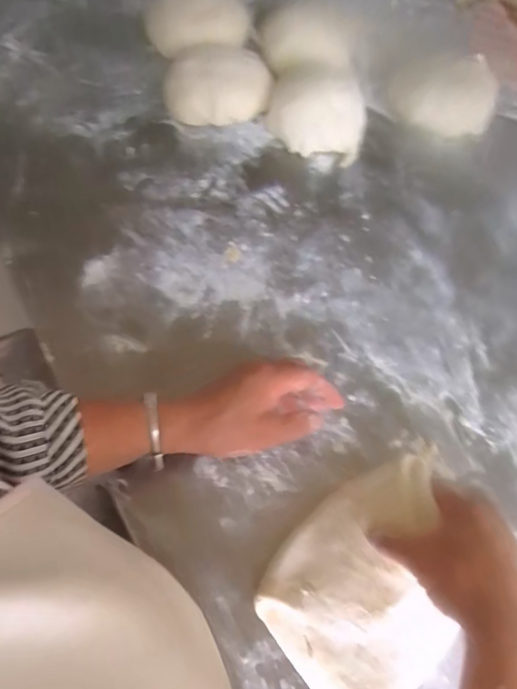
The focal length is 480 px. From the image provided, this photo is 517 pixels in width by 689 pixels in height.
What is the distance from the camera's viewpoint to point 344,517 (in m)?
0.43

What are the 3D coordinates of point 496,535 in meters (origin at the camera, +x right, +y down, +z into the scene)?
(0.171, 0.137, 0.348)

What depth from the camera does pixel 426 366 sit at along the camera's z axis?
51.5 cm

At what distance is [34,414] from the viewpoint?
35.8cm

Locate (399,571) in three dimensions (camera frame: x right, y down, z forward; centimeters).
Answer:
(11.8, 19.2, 40.8)

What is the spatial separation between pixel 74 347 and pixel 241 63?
404 mm

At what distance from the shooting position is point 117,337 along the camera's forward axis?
504 millimetres

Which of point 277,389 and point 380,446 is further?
point 380,446

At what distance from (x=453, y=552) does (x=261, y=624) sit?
17.3 cm

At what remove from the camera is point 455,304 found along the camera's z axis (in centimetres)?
54.8

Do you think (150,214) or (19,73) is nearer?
(150,214)

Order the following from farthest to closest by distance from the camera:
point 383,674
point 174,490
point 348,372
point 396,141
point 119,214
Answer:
point 396,141, point 119,214, point 348,372, point 174,490, point 383,674

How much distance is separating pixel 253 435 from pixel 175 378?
5.11 inches

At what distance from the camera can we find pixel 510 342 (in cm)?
53.2

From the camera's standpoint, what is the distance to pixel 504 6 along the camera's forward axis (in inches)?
25.70

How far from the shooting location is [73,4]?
72.6 cm

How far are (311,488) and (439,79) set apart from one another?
1.739ft

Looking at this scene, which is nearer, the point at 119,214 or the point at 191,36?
the point at 119,214

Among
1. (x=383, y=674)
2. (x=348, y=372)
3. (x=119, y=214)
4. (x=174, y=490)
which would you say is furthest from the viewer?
(x=119, y=214)

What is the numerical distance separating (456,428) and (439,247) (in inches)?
8.68

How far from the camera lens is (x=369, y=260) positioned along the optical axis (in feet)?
1.84

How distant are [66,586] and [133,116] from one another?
601mm

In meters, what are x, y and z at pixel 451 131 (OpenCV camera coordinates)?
(0.254, -0.281, 0.638)
